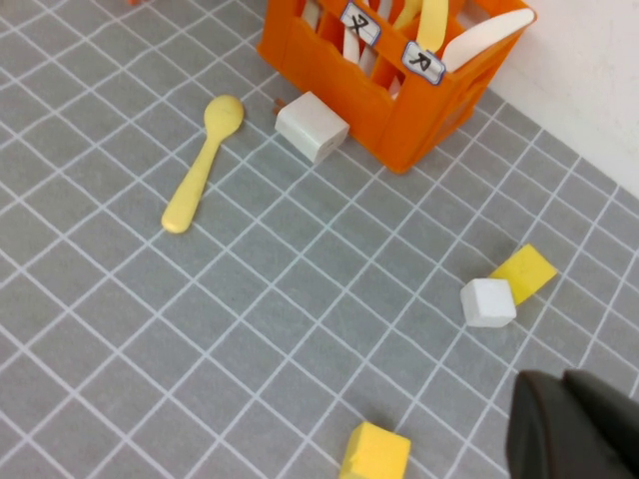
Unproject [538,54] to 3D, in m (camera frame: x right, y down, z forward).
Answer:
(0.219, -0.197, 0.605)

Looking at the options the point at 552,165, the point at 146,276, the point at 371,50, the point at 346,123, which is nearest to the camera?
the point at 146,276

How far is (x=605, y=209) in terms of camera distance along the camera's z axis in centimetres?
61.5

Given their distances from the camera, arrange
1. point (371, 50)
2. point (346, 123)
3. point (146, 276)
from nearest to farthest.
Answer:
point (146, 276)
point (371, 50)
point (346, 123)

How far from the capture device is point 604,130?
0.612 metres

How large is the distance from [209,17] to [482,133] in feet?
0.976

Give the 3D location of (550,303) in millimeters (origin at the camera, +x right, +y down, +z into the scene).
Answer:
(208, 46, 543)

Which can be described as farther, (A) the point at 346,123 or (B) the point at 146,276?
(A) the point at 346,123

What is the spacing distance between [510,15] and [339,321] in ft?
0.937

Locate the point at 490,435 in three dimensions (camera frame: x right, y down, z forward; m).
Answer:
(0.134, 0.141, 0.470)

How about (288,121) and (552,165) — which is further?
(552,165)

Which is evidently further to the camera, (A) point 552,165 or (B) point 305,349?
(A) point 552,165

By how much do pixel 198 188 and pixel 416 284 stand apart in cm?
20.3

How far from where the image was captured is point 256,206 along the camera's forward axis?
51.7cm

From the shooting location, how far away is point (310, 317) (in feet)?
1.575

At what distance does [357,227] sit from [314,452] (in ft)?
0.645

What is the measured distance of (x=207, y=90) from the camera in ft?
1.832

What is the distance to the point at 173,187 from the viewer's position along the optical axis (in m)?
0.506

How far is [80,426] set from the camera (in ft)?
1.325

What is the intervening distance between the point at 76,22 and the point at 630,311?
571 mm

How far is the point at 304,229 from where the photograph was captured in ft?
1.700

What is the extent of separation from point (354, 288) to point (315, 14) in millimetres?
246

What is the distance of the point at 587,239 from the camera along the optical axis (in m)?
0.590
